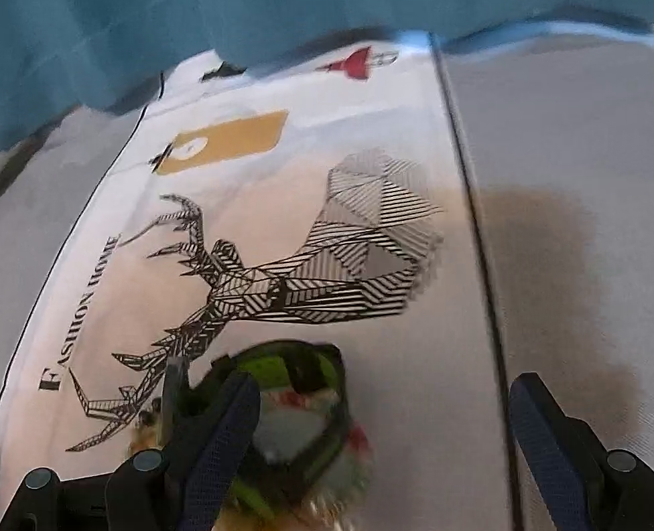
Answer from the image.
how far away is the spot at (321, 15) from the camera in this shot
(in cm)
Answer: about 32.4 centimeters
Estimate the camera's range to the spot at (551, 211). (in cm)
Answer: about 18.4 centimeters
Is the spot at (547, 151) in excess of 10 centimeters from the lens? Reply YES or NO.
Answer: YES
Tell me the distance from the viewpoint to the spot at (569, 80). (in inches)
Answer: about 10.0 inches
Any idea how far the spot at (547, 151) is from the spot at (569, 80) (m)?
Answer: about 0.103 meters
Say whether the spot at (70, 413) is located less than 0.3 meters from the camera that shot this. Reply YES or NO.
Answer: YES
